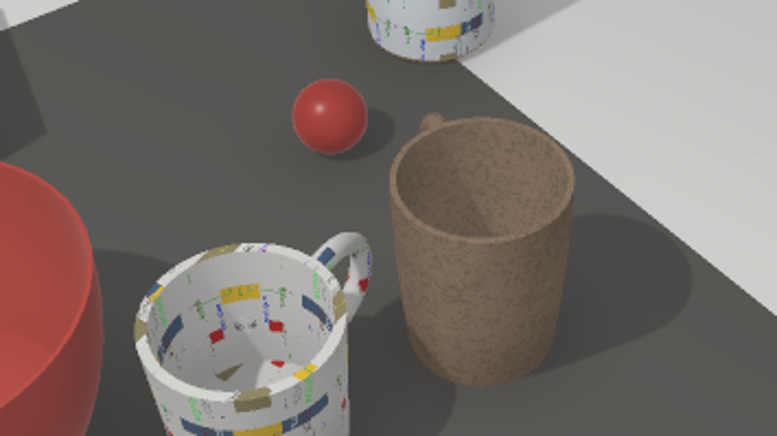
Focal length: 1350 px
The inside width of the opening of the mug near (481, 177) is 72 mm.
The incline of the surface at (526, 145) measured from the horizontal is 89°.
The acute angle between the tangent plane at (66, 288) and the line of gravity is 15°.
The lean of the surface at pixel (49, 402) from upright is 4°.
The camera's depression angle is 44°.
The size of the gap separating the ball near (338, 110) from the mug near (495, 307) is 63 mm.
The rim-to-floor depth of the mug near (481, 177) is 95 mm.
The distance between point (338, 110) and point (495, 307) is 177 mm.
